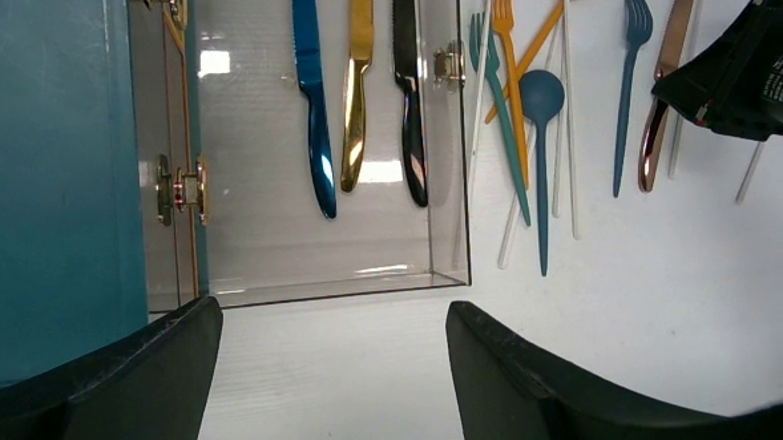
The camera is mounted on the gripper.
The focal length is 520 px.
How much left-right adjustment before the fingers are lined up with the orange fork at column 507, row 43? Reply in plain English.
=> Close to 13.2 cm to the right.
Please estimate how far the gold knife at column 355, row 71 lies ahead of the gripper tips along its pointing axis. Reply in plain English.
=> Roughly 28.7 cm ahead of the tips.
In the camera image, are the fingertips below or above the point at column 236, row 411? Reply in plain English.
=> The fingertips appear above the point at column 236, row 411 in the camera image.
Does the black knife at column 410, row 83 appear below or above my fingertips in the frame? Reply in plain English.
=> The black knife at column 410, row 83 appears above the fingertips in the frame.
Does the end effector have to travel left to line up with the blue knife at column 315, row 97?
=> yes
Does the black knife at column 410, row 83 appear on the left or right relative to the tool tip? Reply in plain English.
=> Right for the black knife at column 410, row 83.
